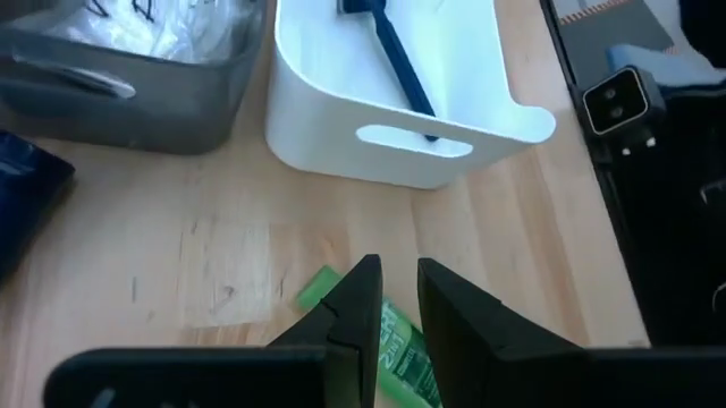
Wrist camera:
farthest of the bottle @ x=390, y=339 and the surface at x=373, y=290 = The bottle @ x=390, y=339
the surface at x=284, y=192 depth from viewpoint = 203 millimeters
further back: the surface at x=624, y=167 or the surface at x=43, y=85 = The surface at x=624, y=167
